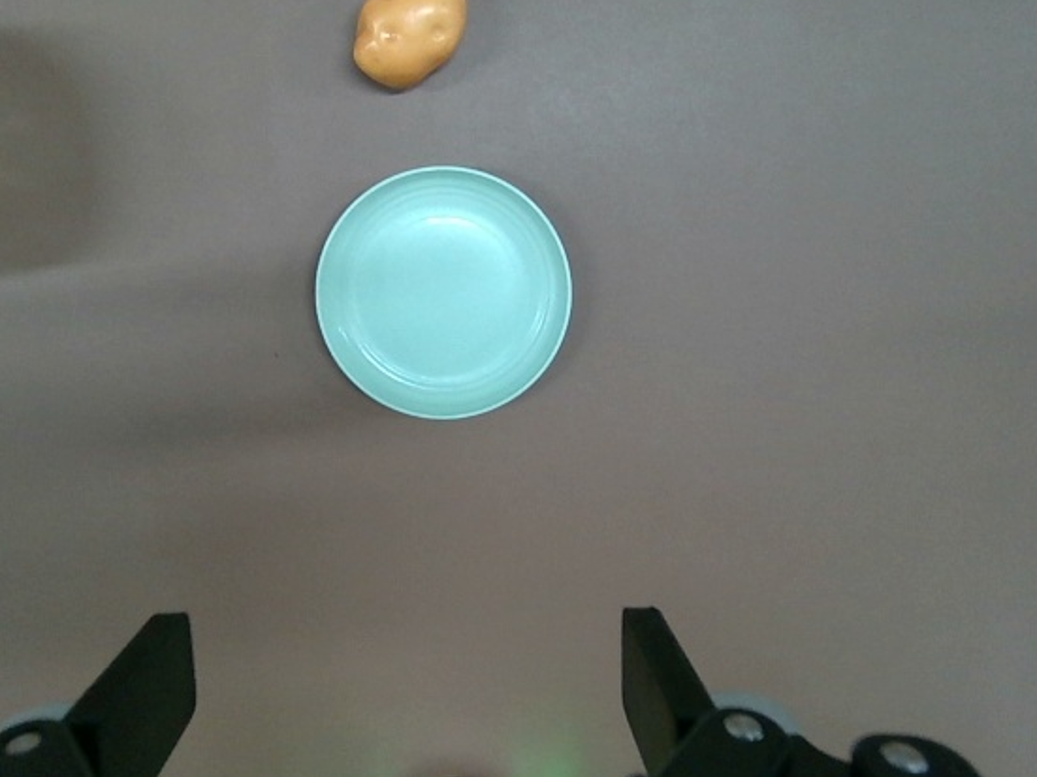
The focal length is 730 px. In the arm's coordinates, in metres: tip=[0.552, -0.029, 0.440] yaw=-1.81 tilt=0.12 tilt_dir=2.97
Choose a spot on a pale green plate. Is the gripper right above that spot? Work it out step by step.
Pale green plate: pixel (445, 286)
Going straight down, the gripper lands at: (444, 287)
Offset right in the image ≈ 0.000 m
Offset up in the image ≈ 0.001 m
Image right, in the arm's axes = (cos(yaw), sin(yaw)) = (cos(-1.81), sin(-1.81)) = (-0.237, -0.972)
Image up, in the arm's axes = (-sin(yaw), cos(yaw)) = (0.972, -0.237)
Move = offset right * image right + offset up * image up = 0.000 * (-0.237, -0.972) + 0.001 * (0.972, -0.237) = (0.001, 0.000) m
Target = tip + move = (0.552, -0.029) + (0.001, 0.000) = (0.553, -0.029) m
Distance to move = sqrt(0.001^2 + 0.000^2) = 0.001 m
Lined up (within 0.02 m)? 0.001 < 0.02, so yes
